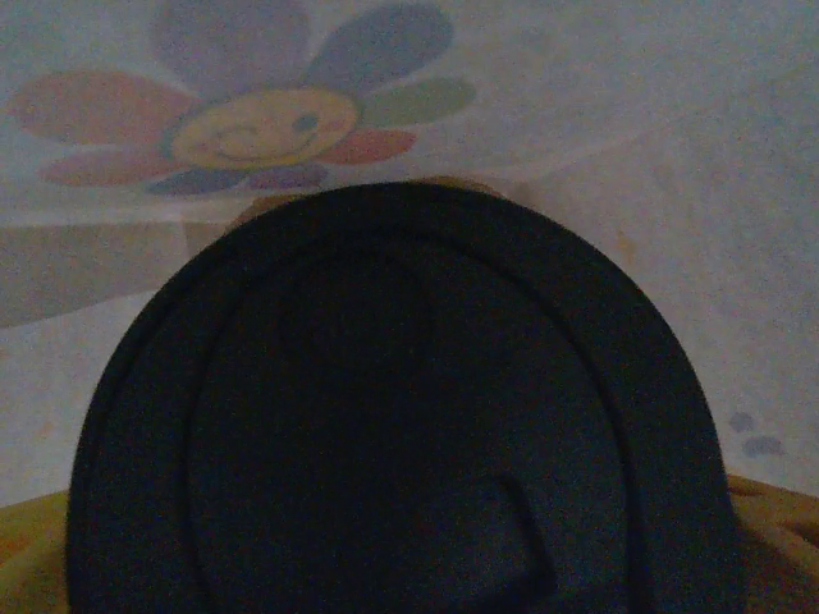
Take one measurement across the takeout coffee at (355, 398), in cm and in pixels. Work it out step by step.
Physical size ~ 8.4 cm
Edge pixels: (92, 398), (704, 398)
Size in pixels = 704 - 92 = 612 px
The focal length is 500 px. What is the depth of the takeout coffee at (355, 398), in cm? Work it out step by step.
Depth = focal length * physical size / size in pixels = 500 * 8.4 / 612 = 6.9 cm
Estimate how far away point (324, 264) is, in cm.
7.3
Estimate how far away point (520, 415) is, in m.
0.068
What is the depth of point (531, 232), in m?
0.074
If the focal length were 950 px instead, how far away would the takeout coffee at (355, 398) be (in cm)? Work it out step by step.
Depth = focal length * physical size / size in pixels = 950 * 8.4 / 612 = 13.0 cm
